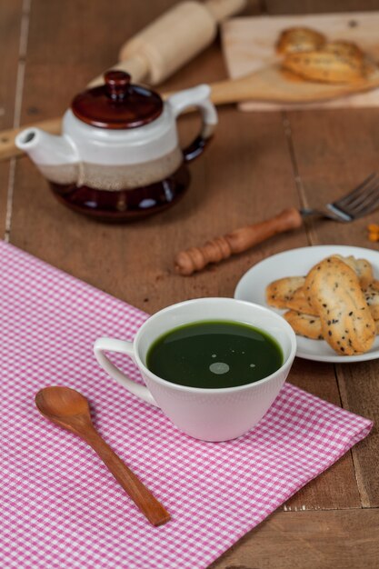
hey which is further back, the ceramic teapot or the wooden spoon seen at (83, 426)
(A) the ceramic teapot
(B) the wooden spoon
A

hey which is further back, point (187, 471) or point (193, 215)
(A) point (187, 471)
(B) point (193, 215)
B

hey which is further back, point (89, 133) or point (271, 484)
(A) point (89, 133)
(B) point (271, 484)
A

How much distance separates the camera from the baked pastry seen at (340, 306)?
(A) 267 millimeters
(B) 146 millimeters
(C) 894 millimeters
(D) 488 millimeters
C

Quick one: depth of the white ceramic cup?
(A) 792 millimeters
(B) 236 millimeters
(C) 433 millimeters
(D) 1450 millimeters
A

